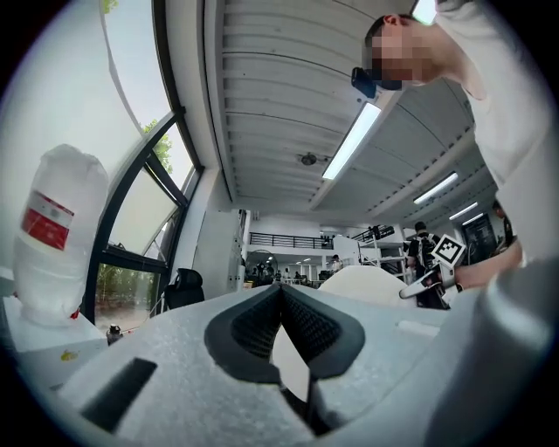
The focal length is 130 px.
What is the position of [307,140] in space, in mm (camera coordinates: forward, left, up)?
(1726, -405, 1149)

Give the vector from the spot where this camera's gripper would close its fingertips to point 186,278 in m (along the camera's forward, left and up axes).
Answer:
(0.781, 0.763, -0.422)

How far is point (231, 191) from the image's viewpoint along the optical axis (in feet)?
8.579

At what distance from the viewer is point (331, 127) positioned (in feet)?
4.873

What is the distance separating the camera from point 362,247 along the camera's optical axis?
3.071m

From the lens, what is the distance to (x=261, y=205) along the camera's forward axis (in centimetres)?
308.5

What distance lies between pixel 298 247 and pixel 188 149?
419.9 centimetres

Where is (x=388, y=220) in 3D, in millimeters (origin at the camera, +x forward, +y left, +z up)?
(3534, -3452, -4)

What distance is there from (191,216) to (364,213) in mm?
4160

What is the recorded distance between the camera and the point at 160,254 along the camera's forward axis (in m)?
1.179

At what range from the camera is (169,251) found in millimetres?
1252

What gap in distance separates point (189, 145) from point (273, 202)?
2.098 m

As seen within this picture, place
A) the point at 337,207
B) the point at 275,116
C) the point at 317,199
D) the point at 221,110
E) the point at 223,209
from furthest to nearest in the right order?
1. the point at 337,207
2. the point at 317,199
3. the point at 223,209
4. the point at 275,116
5. the point at 221,110

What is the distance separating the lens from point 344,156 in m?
1.525

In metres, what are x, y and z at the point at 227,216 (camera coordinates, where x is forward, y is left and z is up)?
(1.589, 0.653, 0.053)

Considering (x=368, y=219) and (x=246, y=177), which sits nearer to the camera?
(x=246, y=177)

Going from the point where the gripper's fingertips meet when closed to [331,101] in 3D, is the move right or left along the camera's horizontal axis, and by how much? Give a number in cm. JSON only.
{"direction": "right", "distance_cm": 59.7}

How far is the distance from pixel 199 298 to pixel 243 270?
1.414 metres

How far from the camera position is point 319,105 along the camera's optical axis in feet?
4.085

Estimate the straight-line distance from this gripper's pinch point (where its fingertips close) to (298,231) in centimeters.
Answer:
473.9

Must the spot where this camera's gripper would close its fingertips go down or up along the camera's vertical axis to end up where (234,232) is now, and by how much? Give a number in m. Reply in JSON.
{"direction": "down", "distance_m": 0.094}

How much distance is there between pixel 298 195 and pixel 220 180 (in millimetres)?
1691

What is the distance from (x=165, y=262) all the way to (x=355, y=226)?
17.742ft

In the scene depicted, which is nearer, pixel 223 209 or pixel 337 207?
pixel 223 209

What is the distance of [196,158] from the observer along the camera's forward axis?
1.611 metres

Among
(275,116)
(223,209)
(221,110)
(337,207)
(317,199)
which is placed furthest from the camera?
(337,207)

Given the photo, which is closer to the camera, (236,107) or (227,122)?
(236,107)
